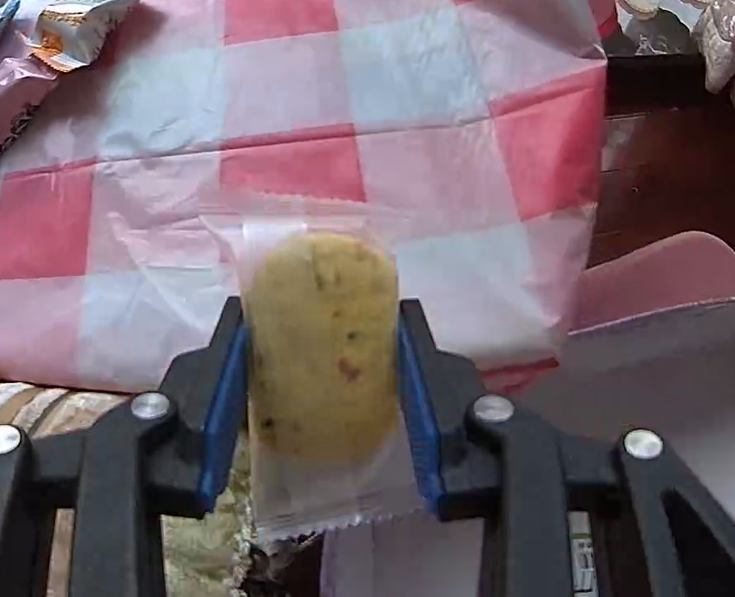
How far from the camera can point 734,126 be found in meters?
0.980

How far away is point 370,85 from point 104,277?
0.448ft

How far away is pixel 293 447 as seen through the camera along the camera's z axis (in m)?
0.112

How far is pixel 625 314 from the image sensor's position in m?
0.331

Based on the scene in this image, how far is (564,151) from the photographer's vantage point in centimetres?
18.0

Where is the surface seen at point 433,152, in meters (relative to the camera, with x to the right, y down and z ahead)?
(0.027, -0.057, 0.193)

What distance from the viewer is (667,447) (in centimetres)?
7.5

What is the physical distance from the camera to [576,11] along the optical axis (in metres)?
0.176

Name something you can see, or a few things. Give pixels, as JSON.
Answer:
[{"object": "bin", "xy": [729, 451]}]

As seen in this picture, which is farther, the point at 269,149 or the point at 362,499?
the point at 269,149

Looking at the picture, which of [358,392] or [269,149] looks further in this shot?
[269,149]

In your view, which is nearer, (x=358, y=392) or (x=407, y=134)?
(x=358, y=392)

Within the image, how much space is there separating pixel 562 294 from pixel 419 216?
61 millimetres

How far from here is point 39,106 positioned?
20.2cm

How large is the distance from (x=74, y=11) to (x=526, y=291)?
237 mm

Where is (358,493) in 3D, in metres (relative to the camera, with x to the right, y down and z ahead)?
(-0.001, 0.046, 0.112)

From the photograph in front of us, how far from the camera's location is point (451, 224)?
0.184 metres

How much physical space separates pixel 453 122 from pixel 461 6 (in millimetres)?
64
